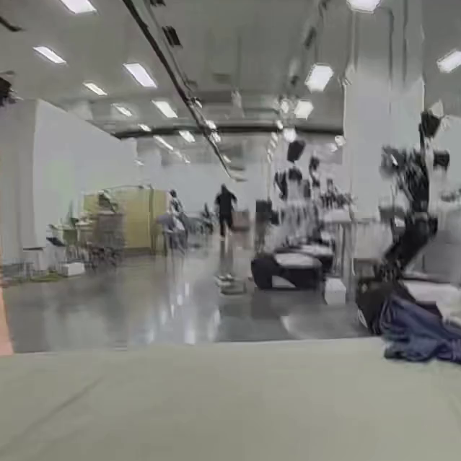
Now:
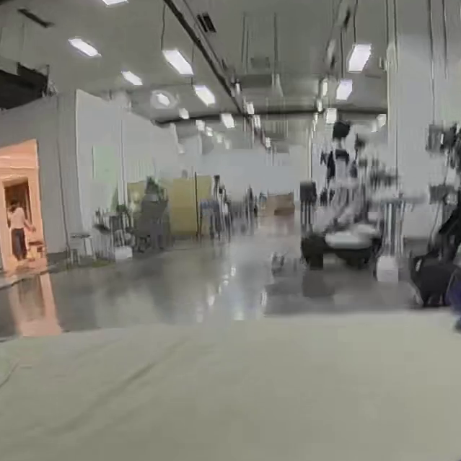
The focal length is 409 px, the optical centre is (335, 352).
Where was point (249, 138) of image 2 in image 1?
[207, 154]
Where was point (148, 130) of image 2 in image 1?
[107, 142]
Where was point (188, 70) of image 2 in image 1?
[150, 83]
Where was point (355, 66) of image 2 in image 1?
[315, 85]
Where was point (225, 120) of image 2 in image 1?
[184, 135]
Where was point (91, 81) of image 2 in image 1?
[54, 90]
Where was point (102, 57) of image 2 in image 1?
[67, 65]
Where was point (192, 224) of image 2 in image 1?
[146, 240]
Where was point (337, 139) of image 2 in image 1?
[292, 159]
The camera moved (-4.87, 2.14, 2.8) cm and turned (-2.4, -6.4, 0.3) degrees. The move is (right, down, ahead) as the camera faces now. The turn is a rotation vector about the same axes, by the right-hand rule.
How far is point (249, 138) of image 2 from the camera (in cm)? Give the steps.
In image 1: (207, 154)
Lens distortion: too large to triangulate
Depth ~ 659.9 cm
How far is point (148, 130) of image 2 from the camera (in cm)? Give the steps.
In image 1: (107, 142)
Lens distortion: too large to triangulate
Depth ~ 627.8 cm
